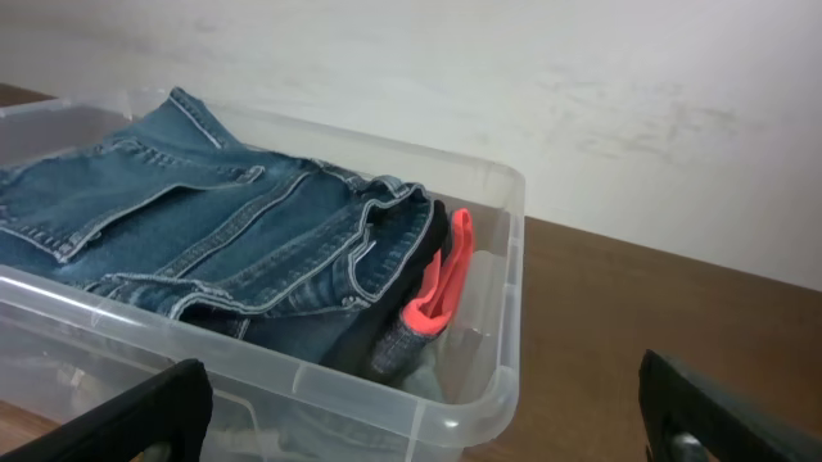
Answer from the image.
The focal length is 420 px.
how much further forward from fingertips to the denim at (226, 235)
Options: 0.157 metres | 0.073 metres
0.157 metres
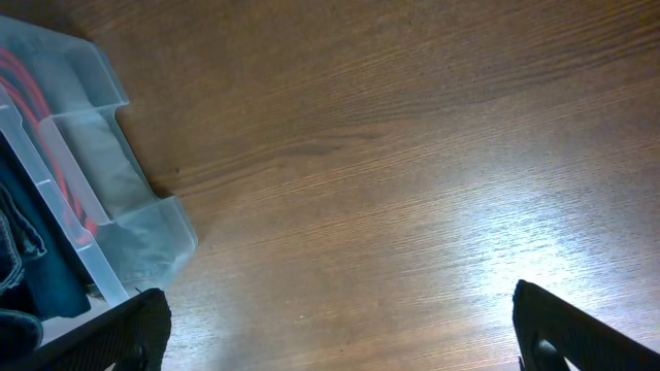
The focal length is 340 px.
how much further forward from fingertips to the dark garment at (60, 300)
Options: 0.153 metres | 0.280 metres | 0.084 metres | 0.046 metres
0.153 metres
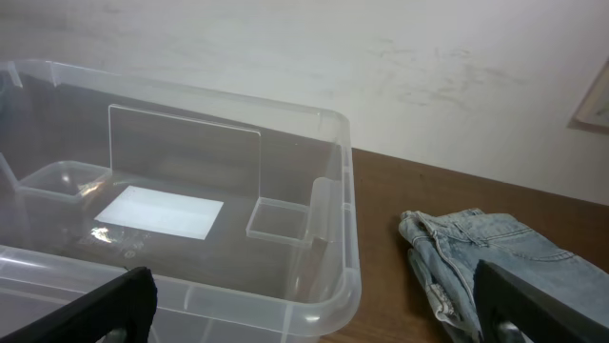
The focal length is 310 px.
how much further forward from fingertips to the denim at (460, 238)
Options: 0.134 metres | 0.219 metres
0.219 metres
